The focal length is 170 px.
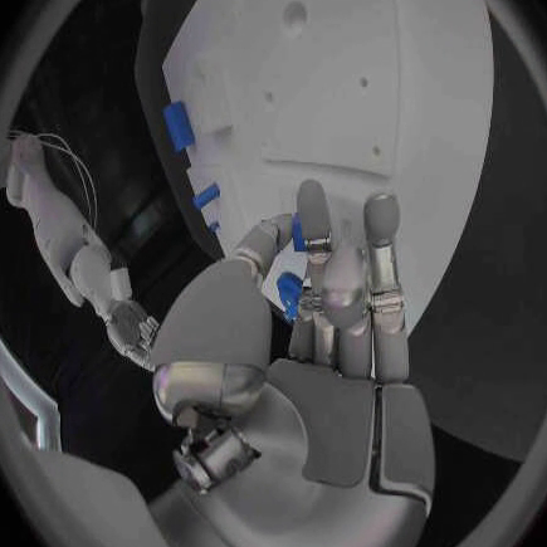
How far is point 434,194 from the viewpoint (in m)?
0.066

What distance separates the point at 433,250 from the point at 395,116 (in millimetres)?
73

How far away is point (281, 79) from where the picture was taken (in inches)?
3.40

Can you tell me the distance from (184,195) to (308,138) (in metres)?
0.465

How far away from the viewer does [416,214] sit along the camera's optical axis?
0.080m

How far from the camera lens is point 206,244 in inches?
20.97

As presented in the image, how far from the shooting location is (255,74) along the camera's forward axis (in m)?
0.097

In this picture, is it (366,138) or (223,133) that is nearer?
(366,138)

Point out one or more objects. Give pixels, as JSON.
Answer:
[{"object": "board", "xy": [357, 74]}]

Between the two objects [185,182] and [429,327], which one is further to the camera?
[185,182]

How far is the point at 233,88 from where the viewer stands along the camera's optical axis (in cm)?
12.1

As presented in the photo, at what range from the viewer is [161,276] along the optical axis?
1.231m

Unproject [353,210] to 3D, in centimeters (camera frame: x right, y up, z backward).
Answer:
(5.5, 3.4, -10.5)

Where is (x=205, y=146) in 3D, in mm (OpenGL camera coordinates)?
(-101, 145, -210)

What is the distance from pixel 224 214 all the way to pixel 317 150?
0.608 feet

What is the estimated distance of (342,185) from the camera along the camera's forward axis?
108 millimetres

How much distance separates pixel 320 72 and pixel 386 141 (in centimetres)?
5.0

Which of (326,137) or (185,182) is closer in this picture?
(326,137)
